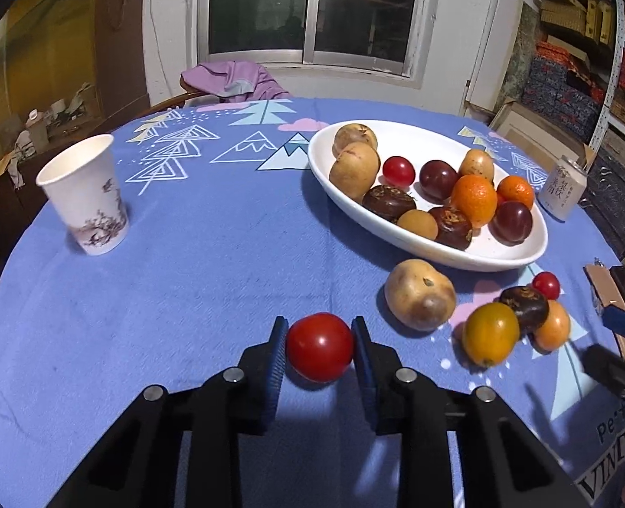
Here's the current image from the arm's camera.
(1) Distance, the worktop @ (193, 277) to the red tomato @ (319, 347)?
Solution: 106 millimetres.
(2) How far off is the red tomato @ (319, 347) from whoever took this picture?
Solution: 105 millimetres.
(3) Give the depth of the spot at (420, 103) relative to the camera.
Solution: 1185 millimetres.
